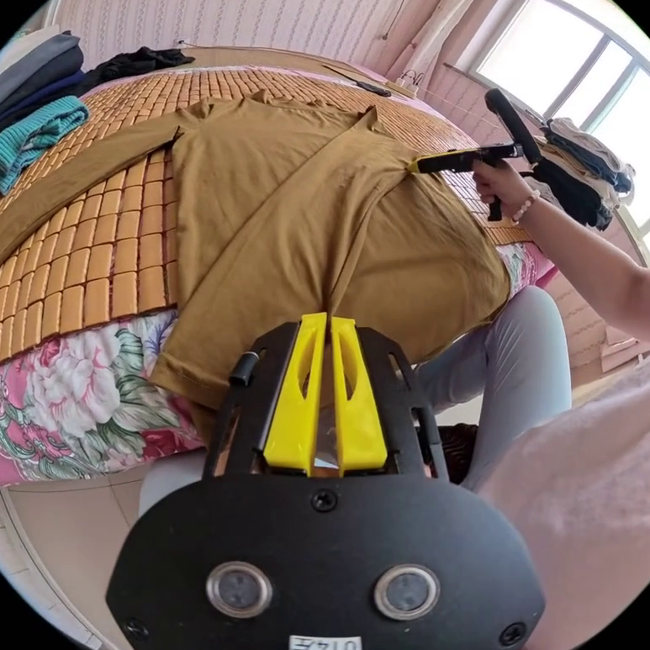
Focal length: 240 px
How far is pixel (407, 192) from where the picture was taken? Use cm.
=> 33.1 centimetres
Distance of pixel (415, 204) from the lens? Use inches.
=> 12.7 inches
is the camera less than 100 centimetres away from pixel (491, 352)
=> yes
